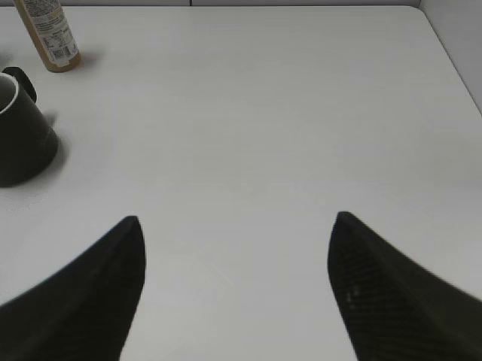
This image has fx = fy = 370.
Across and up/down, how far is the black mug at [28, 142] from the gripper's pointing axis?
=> Shift 207 millimeters left and 60 millimeters down.
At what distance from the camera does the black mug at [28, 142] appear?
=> It's about 376 millimeters away.
